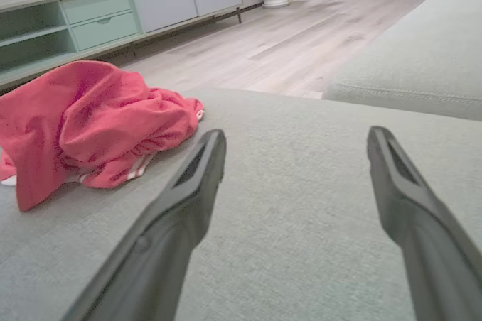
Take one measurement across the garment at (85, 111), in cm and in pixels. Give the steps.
Actual size ~ 12.9 cm
Opposite edges: (64, 65), (120, 183)
Size in the image = sqrt((120 - 64)**2 + (183 - 65)**2) = 131 px
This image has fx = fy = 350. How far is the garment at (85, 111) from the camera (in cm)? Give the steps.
Depth = focal length * actual size / size in the image = 350 * 12.9 / 131 = 34.5 cm
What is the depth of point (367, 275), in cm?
21.8
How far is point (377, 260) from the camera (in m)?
0.226
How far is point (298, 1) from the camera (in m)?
3.802
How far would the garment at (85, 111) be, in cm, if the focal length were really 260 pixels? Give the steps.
Depth = focal length * actual size / size in the image = 260 * 12.9 / 131 = 25.6 cm
